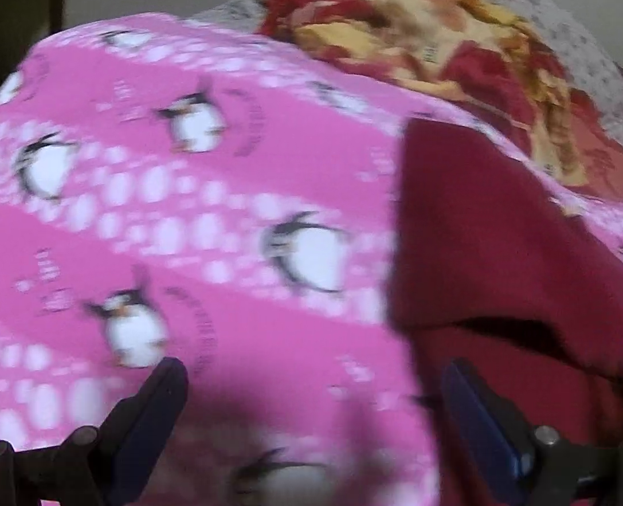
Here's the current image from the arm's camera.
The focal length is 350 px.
Query: How much distance lies between pixel (320, 493) and pixel (38, 106), point to point (millimeters)? Format: JSON
Result: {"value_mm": 304}
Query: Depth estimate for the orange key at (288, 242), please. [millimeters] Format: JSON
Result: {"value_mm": null}
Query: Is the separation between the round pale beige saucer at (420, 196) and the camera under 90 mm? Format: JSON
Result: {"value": null}
Query: Which is closer to the camera if you compare pixel (175, 372) and the dark red garment at (494, 235)? Format: JSON
Result: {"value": "pixel (175, 372)"}
Query: Is pixel (39, 167) nearer than 77 mm to the camera or not? Format: JSON
Result: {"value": false}
